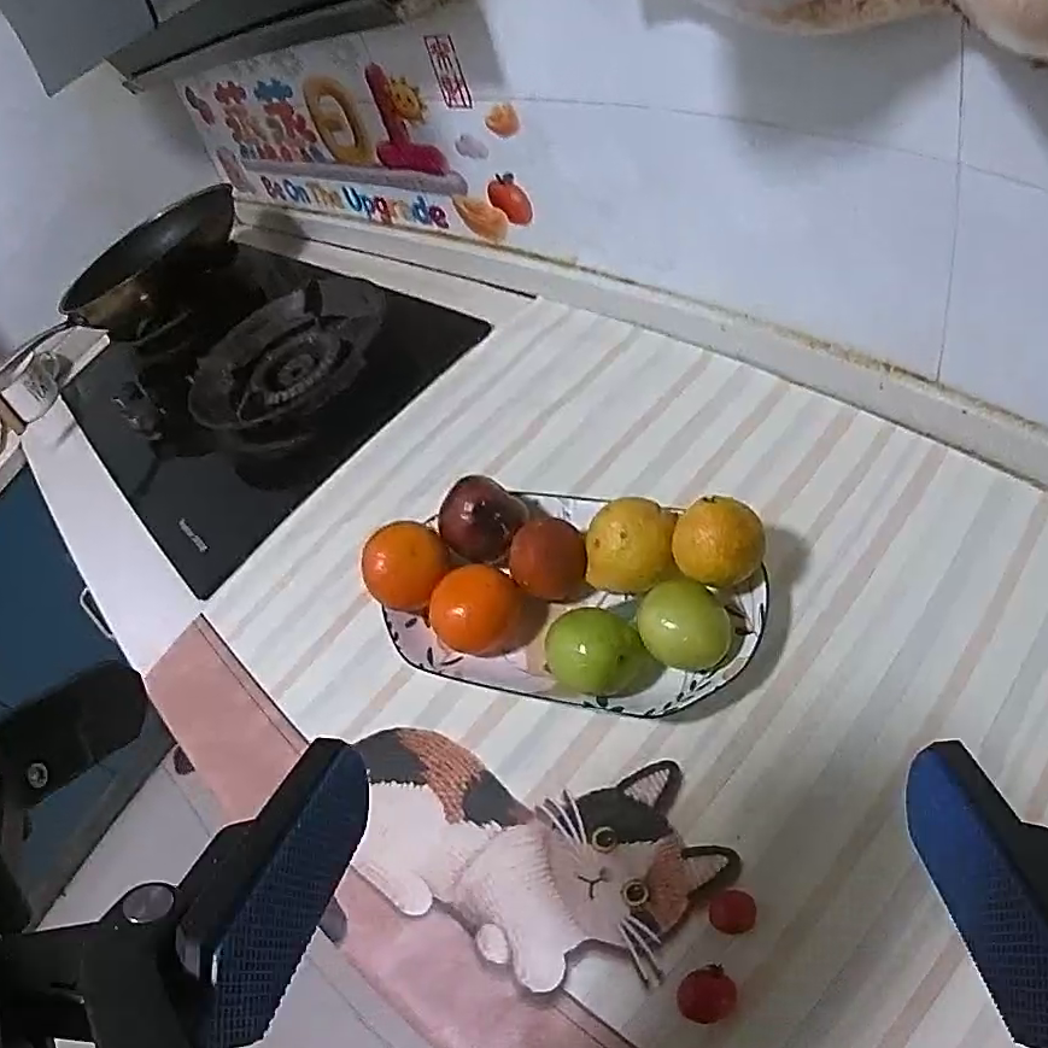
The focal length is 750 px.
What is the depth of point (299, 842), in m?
0.089
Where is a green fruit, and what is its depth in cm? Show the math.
Position in the image: (683, 620)
Opposite edges: (649, 591), (719, 661)
Apparent span = √((719 - 649)² + (661 - 591)²) = 99 px
True span ≈ 6.0 cm
Depth = focal length × true span / apparent span = 750 × 6.0 / 99 = 45.5 cm
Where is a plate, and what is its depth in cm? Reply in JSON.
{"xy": [521, 669], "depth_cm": 49.5}
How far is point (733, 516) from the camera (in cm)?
45.5
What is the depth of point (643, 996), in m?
0.365
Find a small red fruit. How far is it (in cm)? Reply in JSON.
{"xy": [709, 995], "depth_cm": 34.3}
